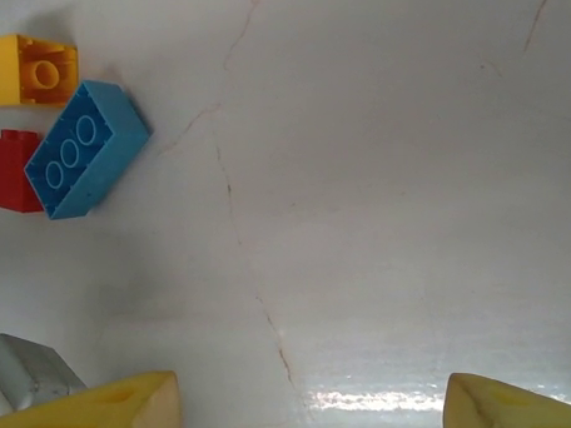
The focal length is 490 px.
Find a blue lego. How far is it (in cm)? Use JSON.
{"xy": [98, 135], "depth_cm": 21.4}
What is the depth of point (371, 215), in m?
0.177
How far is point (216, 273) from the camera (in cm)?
21.6
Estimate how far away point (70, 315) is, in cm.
27.3
